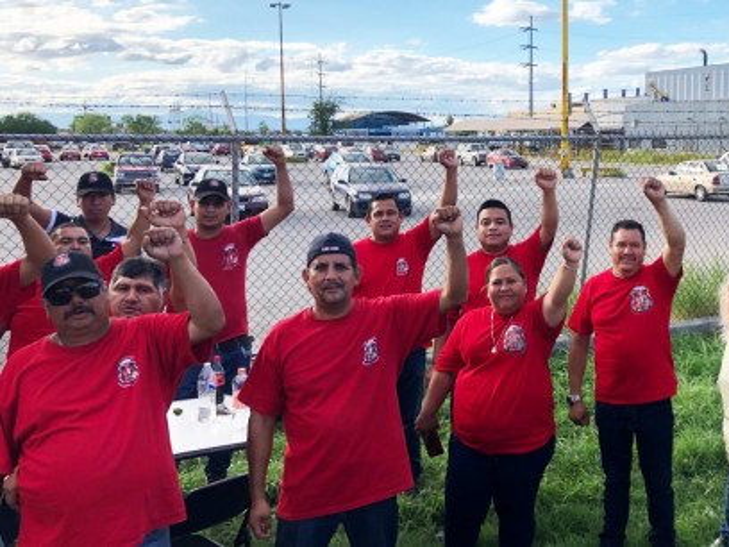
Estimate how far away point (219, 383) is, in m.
4.461
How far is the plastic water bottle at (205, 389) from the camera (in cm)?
469.7
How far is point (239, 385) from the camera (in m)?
4.625
